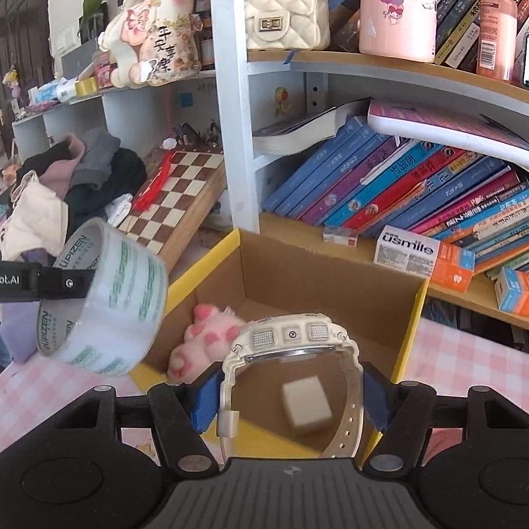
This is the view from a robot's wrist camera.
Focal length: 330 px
### In the camera image, which way should you not move to go from the tape roll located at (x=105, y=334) toward the sponge, left or right?
left

### Would cropping away the left half of this picture keep the tape roll in view?
no

### Tap the white watch on its right side, camera view. Does the white watch end up closer or farther, relative to the pink plush toy?
closer

### If an outpainting tool extended the scene outward past the pink plush toy, away from the sponge, which border would grow, left or right?
left

